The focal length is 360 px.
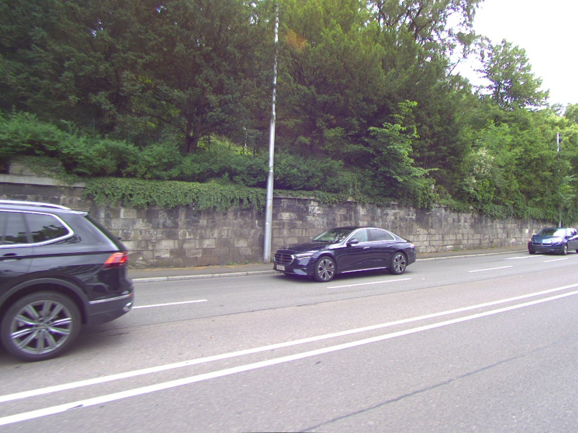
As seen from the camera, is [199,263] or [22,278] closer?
[22,278]

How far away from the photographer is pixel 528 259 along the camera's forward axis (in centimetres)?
1540

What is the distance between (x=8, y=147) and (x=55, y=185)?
4.31 ft

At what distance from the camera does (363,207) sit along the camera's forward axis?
15923 mm

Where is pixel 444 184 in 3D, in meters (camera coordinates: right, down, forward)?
(8.84, -1.72, 20.37)

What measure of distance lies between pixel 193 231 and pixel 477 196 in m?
17.3

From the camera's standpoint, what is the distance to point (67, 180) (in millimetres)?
9534

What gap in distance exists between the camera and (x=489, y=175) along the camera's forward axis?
21659mm

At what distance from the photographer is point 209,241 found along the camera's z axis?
1172 centimetres

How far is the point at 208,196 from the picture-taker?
11.6 m

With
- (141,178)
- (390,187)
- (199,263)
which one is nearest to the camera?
(141,178)

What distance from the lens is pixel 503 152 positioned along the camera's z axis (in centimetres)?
2209

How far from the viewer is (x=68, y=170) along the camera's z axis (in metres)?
9.74

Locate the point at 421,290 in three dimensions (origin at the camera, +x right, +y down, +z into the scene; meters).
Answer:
(2.97, 1.60, 8.01)

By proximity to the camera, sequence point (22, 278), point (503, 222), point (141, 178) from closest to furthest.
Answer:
point (22, 278)
point (141, 178)
point (503, 222)

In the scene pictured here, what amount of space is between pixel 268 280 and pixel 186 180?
14.8ft

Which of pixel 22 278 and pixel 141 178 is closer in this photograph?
pixel 22 278

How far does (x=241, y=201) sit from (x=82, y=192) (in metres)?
4.80

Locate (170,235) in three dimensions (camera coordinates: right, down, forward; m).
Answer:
(-3.70, 0.59, 11.04)

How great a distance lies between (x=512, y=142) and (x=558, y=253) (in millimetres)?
10586

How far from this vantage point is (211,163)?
1184 centimetres

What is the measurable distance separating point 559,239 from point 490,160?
23.8 ft
